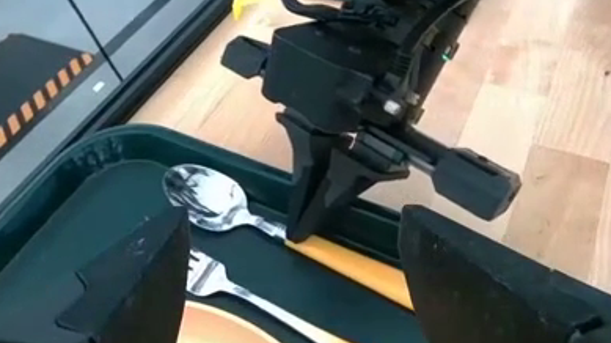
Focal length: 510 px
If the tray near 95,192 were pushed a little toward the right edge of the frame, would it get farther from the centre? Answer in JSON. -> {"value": "no"}
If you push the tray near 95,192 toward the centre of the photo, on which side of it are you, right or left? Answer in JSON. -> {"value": "left"}
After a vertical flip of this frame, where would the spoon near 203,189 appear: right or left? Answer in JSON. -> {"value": "left"}
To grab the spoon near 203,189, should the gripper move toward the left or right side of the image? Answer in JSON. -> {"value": "left"}
